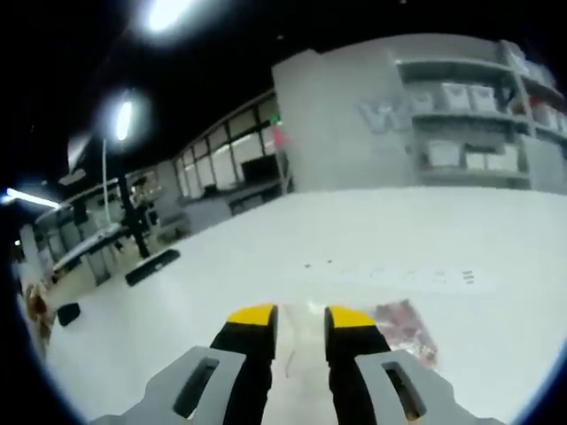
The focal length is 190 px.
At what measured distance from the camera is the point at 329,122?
2.180m

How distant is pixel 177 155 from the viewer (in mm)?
4517

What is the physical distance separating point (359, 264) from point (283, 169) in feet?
7.900

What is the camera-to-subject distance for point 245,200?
7.078 feet

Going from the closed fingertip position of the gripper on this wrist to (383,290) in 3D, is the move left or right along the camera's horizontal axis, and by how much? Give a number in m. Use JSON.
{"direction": "right", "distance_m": 0.091}

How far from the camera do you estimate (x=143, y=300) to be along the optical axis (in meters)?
0.232

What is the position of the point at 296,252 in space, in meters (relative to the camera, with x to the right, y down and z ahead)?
(0.000, 0.058, 0.337)

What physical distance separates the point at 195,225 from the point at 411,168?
115.43 inches

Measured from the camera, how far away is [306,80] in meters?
2.056

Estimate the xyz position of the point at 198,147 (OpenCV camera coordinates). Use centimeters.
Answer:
(-266.1, -199.0, 432.5)

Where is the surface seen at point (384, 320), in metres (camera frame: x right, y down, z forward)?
(0.086, 0.097, 0.151)

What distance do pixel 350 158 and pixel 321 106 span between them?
2.648 ft

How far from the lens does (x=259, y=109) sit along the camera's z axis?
10.782 feet

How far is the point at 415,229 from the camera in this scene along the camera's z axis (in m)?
0.318

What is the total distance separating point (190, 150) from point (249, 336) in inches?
225.60

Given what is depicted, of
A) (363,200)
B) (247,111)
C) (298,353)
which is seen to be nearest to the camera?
(298,353)

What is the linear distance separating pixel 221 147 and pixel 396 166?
3.755 metres

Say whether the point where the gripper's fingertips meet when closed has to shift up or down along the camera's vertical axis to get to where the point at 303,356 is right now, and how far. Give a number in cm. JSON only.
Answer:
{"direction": "down", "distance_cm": 6.4}

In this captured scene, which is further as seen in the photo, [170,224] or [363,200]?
[170,224]

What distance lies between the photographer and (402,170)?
1993mm

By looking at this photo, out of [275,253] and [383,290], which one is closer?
[383,290]

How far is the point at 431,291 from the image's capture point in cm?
16.4

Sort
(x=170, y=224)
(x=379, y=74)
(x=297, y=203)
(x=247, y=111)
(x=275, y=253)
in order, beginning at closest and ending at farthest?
(x=275, y=253)
(x=297, y=203)
(x=379, y=74)
(x=170, y=224)
(x=247, y=111)

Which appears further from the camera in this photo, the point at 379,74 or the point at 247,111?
the point at 247,111

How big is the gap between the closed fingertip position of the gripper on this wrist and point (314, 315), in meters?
0.073

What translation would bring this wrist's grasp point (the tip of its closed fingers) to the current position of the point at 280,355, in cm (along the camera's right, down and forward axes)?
(-2.6, 6.7, 1.1)

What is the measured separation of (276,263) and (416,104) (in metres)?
1.992
